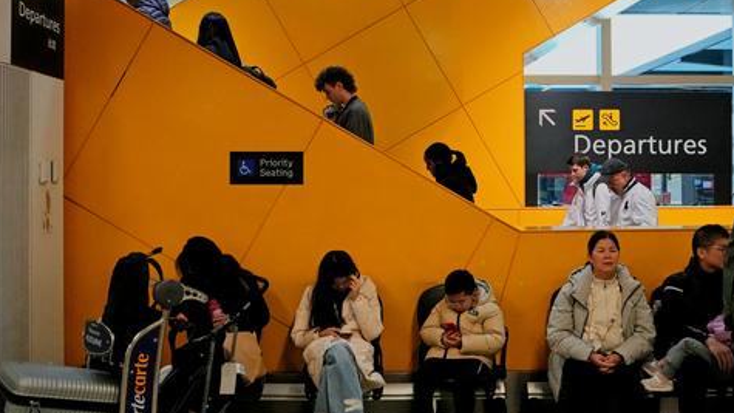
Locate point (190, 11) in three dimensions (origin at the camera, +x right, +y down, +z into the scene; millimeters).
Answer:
(-1639, -1813, 7812)

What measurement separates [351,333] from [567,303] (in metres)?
1.17

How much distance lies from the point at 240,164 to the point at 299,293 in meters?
0.82

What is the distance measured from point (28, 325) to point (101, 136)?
1171mm

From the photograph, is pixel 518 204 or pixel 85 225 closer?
pixel 85 225

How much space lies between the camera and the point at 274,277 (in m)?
4.87

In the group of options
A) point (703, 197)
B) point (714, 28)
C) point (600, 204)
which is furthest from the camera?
point (714, 28)

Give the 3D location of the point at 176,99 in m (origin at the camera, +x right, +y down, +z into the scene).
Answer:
(-1.09, -0.61, 4.81)

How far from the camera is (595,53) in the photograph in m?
9.66

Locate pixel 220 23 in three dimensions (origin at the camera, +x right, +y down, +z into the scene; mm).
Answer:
(-952, -1184, 5442)

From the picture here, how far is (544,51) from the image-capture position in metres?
8.33

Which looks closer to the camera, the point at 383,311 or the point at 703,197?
the point at 383,311

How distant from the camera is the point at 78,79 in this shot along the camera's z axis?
4773 mm

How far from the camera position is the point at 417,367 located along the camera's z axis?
4.68m

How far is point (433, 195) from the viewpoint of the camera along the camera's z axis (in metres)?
4.88

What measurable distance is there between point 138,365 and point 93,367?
34cm

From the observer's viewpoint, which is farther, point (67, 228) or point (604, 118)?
point (604, 118)

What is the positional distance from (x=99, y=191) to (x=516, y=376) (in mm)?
2643

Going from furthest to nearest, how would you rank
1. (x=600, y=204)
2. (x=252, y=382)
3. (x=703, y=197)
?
(x=703, y=197)
(x=600, y=204)
(x=252, y=382)

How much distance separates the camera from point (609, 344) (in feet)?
14.2

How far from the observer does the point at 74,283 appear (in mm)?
4819

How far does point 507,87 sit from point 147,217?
167 inches

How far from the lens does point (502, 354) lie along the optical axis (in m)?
4.47
